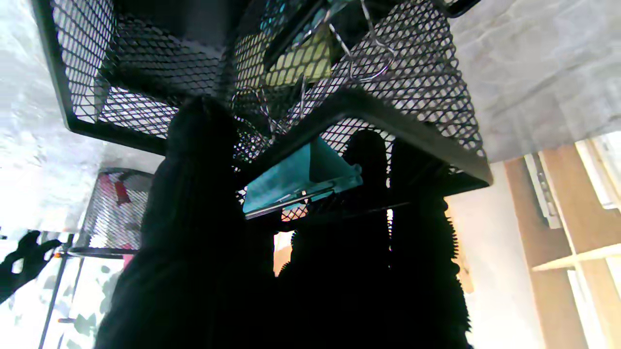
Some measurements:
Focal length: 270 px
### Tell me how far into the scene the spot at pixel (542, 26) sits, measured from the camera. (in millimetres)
134 mm.

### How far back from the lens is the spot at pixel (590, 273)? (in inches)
7.8 in.

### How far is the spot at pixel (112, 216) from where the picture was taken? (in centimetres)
31.2 cm.

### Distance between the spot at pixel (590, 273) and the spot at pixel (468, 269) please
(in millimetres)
85 mm.

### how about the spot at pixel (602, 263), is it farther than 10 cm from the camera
Yep.

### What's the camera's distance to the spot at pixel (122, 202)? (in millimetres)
320 mm.

